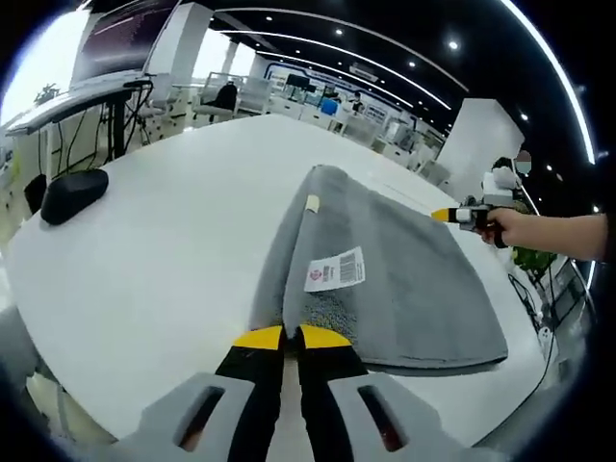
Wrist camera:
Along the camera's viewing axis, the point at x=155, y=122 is 225.6cm out.
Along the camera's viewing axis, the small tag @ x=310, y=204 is 24.2cm out.
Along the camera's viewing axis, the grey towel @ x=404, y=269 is 20.7cm out.
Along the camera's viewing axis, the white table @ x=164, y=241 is 14.6cm out.
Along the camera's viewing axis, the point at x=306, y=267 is 16.4cm out.
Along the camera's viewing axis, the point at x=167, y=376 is 7.5cm out.
